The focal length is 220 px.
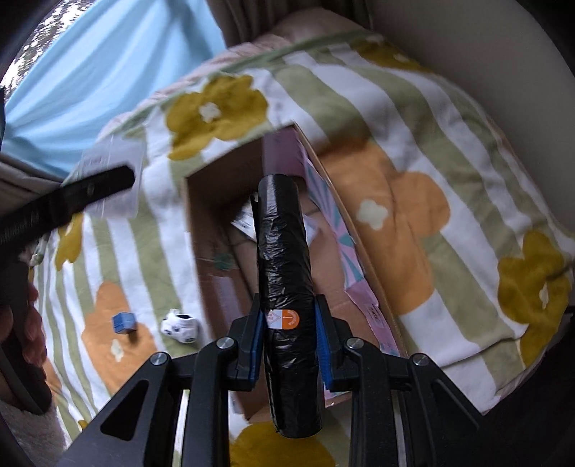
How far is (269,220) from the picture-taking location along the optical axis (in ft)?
0.388

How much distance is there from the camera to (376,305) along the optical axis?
7.27 inches

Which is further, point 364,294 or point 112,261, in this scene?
point 112,261

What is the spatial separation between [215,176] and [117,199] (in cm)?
19.1

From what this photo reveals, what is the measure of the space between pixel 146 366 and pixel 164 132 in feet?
1.764

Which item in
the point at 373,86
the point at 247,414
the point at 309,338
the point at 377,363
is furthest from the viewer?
the point at 373,86

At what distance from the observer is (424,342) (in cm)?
22.4

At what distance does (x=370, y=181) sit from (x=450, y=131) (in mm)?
214

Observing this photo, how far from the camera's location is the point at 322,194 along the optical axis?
0.855ft

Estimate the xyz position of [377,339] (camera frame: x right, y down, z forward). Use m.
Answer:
(0.111, 0.118, 0.239)

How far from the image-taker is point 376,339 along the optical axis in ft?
0.801

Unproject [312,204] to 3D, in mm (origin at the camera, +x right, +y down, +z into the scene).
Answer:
(36, -59, 322)

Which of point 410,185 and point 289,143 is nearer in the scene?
point 289,143

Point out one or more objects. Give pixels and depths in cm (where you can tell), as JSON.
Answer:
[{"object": "open cardboard box", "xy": [212, 252], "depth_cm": 26.4}, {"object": "small white toy", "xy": [180, 325], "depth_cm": 28.1}, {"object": "blue cube", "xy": [123, 322], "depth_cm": 30.7}, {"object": "striped blanket", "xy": [413, 119], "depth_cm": 29.4}, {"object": "light blue curtain", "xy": [108, 72]}]

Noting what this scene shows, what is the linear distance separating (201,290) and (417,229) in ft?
0.981

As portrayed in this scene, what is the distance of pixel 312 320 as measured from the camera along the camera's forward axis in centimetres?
10.1

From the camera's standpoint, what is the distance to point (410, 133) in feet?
0.991
